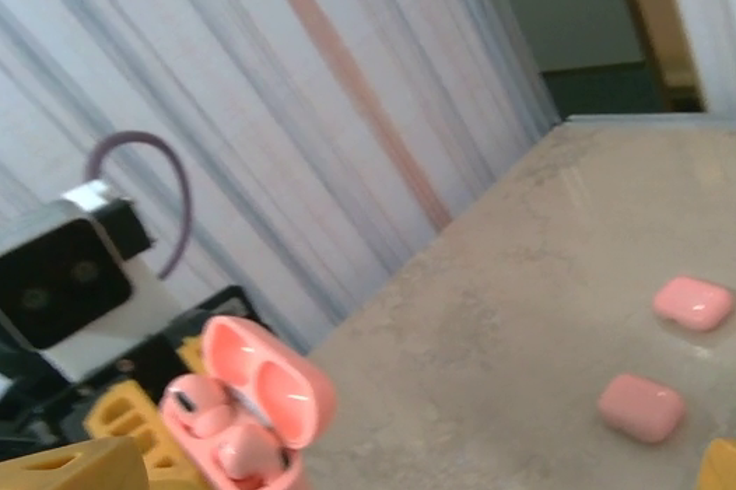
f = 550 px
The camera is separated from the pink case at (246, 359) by 171 millimeters.
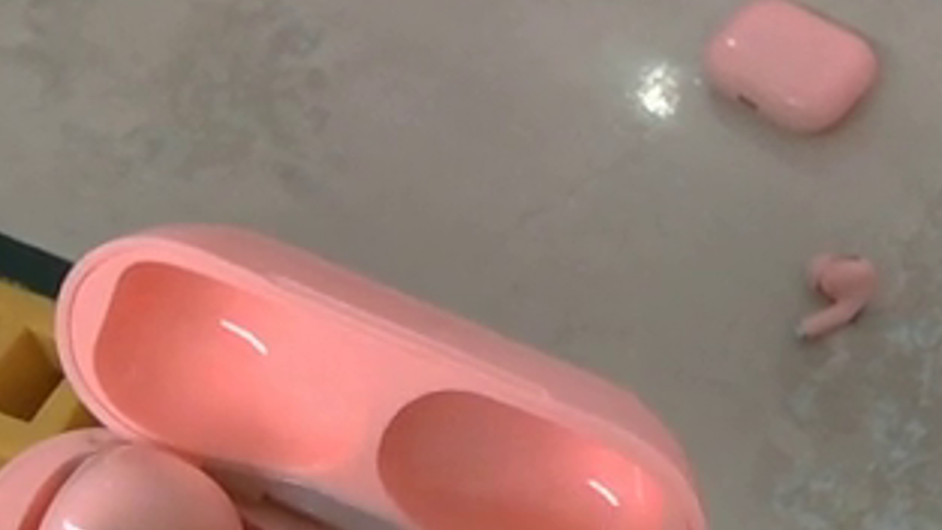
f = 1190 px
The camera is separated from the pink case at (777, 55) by 435 millimeters.
